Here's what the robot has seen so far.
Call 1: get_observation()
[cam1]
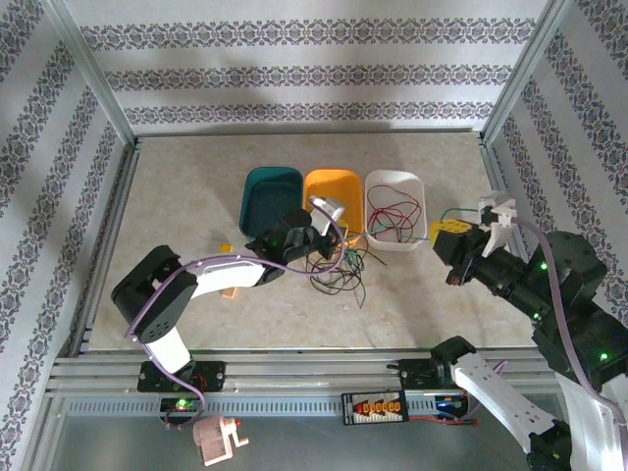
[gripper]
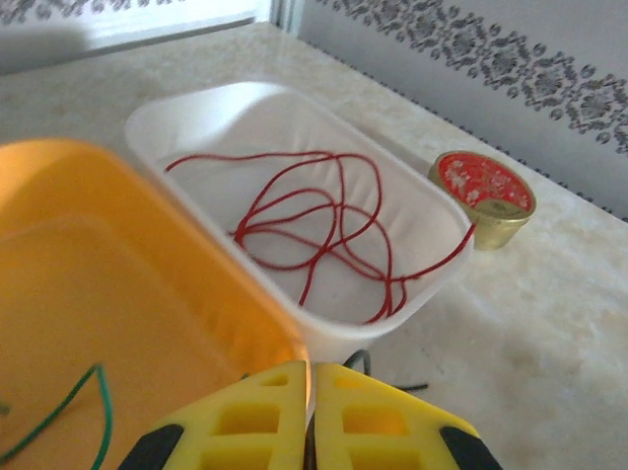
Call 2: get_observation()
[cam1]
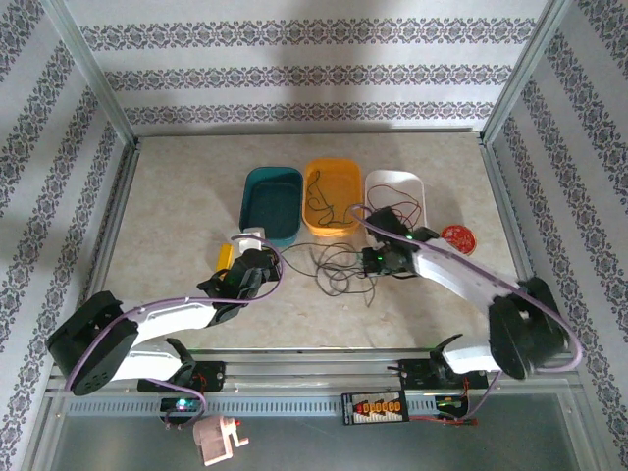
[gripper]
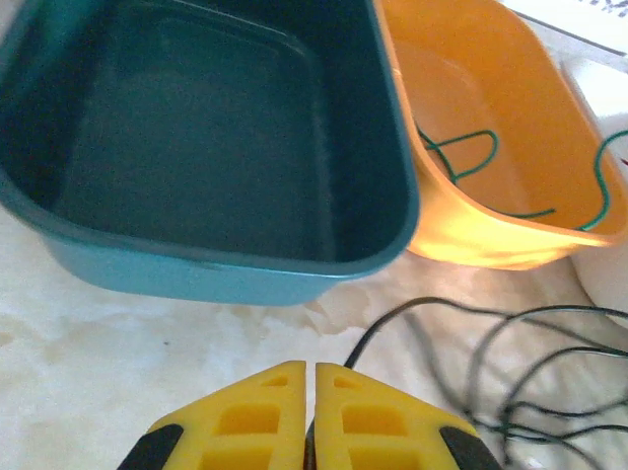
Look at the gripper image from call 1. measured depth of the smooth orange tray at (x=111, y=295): 25.1 cm
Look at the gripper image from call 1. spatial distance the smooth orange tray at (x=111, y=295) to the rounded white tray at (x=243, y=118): 19.5 cm
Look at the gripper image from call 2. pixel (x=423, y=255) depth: 23.9 cm
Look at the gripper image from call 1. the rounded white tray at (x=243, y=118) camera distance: 36.5 cm
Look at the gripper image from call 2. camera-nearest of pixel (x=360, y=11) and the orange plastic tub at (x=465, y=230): the orange plastic tub at (x=465, y=230)
